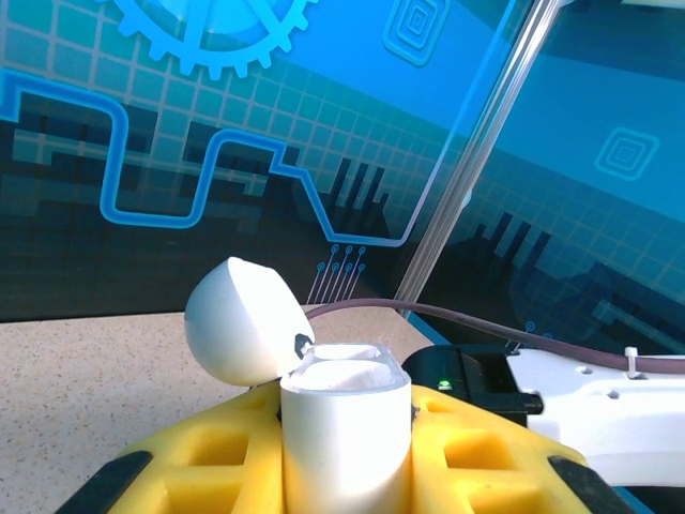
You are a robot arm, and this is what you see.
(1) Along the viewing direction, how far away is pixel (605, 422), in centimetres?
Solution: 19.3 centimetres
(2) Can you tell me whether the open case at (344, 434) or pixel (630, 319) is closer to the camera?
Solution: the open case at (344, 434)
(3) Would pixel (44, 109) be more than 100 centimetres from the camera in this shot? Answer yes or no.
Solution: no
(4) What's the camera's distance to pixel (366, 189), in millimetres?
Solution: 774 millimetres
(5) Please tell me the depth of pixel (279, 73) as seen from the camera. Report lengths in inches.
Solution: 22.4 inches
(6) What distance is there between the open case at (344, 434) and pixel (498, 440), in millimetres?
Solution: 28 millimetres
